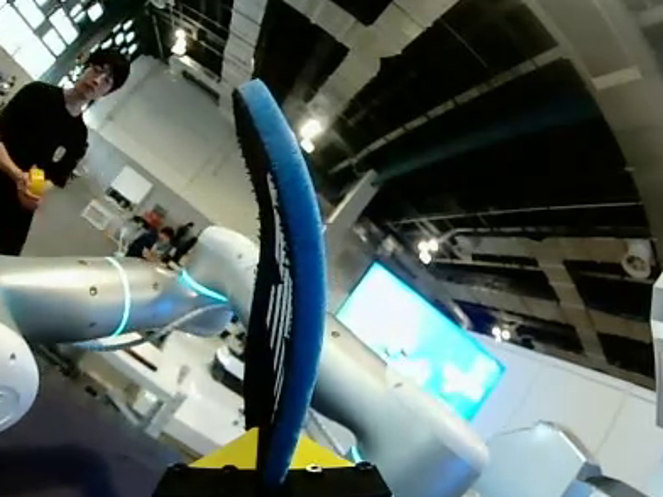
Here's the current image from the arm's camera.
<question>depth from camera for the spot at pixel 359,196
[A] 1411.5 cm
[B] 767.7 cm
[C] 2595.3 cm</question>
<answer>B</answer>
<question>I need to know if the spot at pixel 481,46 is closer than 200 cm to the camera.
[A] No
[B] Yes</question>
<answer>A</answer>
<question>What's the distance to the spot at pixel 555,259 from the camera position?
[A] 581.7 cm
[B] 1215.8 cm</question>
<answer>A</answer>
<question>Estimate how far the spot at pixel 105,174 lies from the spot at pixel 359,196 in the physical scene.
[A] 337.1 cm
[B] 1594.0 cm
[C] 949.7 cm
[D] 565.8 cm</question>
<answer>D</answer>
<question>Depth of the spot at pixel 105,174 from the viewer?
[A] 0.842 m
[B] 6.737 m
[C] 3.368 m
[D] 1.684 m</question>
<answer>B</answer>
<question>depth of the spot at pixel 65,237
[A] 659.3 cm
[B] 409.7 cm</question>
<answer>B</answer>
